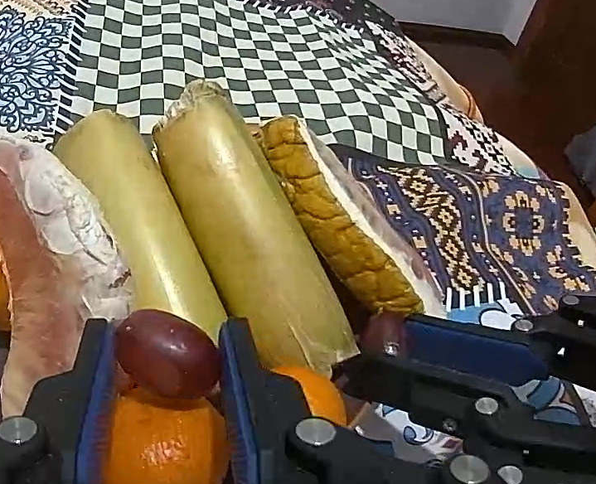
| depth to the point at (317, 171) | 17.5 cm. |
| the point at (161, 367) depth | 11.1 cm. |
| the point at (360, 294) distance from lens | 18.6 cm. |
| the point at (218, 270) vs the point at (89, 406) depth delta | 8.1 cm. |
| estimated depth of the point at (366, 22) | 48.0 cm. |
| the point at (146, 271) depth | 15.0 cm. |
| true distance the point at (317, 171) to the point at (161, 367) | 9.1 cm. |
